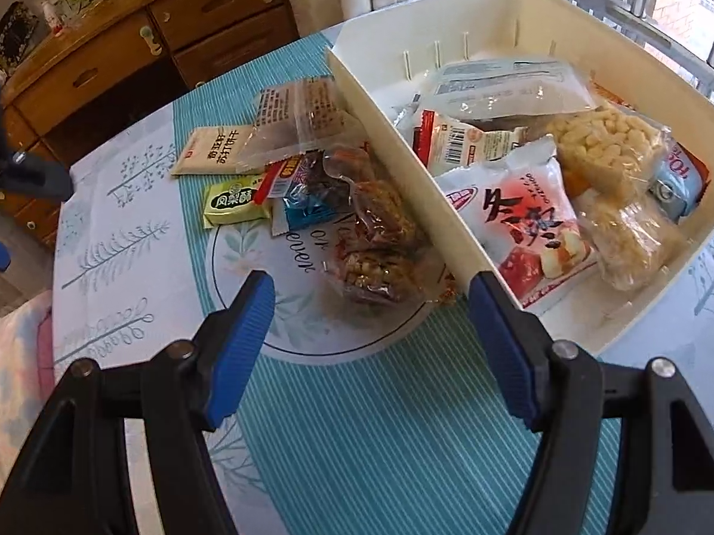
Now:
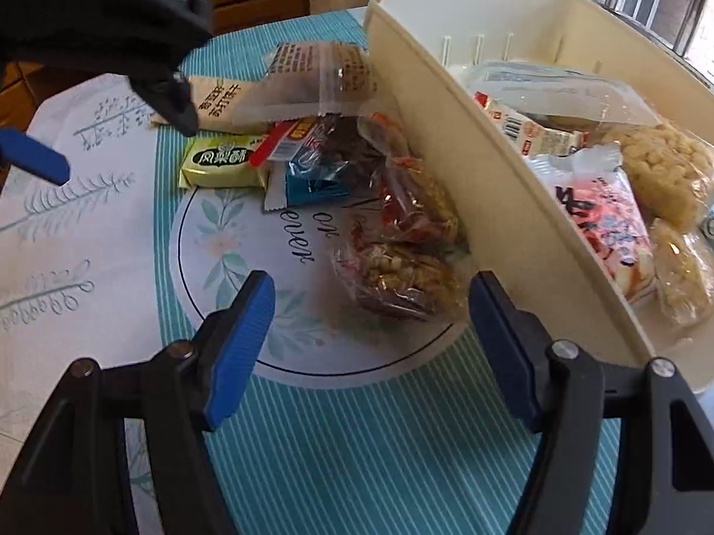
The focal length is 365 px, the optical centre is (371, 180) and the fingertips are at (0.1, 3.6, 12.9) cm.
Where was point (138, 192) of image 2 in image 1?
[173, 237]
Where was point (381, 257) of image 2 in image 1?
[354, 264]
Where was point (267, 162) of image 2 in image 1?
[267, 199]
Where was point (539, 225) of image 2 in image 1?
[468, 227]
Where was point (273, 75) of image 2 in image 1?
[259, 127]
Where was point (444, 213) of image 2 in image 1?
[400, 223]
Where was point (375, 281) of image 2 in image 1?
[353, 282]
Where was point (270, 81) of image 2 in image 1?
[258, 132]
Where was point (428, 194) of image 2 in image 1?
[386, 209]
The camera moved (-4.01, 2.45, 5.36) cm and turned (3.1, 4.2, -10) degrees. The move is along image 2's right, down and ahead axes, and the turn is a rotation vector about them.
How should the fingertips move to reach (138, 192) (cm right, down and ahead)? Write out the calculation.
Match in image 1: (173, 237)
Lens distortion: large, but it mostly cancels out here
Without the rotation = (173, 237) rotated by (-3.1, -4.2, 10) degrees = (126, 221)
Parallax in y = 221 − 192 = 29 px
Pixels from centre = 221 − 180 = 41 px
Depth = (focal length × move down − pixels from centre × move ahead) ÷ parallax = (365 × 2.45 − 41 × 5.36) ÷ 29 = (894.25 − 219.76) ÷ 29 = 674.49 ÷ 29 = 23.3 cm
Right of the camera ≈ -17.5 cm
Down from the camera ≈ 0.9 cm
From the fingertips = (right, down, depth) − fingertips = (-17.5, 0.9, 23.3) − (0.1, 3.6, 12.9) = (-17.6, -2.7, 10.4) cm
Would the fingertips close on that exact spot? no
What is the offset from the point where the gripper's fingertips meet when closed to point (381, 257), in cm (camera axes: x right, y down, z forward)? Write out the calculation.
Match in image 1: (354, 264)
Lens distortion: small
Without the rotation = (354, 264) rotated by (-3.1, -4.2, 10) degrees = (310, 279)
Parallax in x = 310 − 381 = -71 px
Pixels from centre = 310 − 371 = -61 px
Depth = (focal length × move right − pixels from centre × move ahead) ÷ parallax = (365 × (-4.01) − (-61) × 5.36) ÷ (-71) = (-1463.65 − (-326.96)) ÷ (-71) = -1136.69 ÷ (-71) = 16.0 cm
Right of the camera = (x − centre x) × depth ÷ focal length = (381 − 371) × 16.0 ÷ 365 = 0.4 cm
Down from the camera = (y − centre y) × depth ÷ focal length = (257 − 180) × 16.0 ÷ 365 = 3.4 cm
From the fingertips = (right, down, depth) − fingertips = (0.4, 3.4, 16.0) − (0.1, 3.6, 12.9) = (0.3, -0.2, 3.1) cm
Would the fingertips close on that exact spot? no
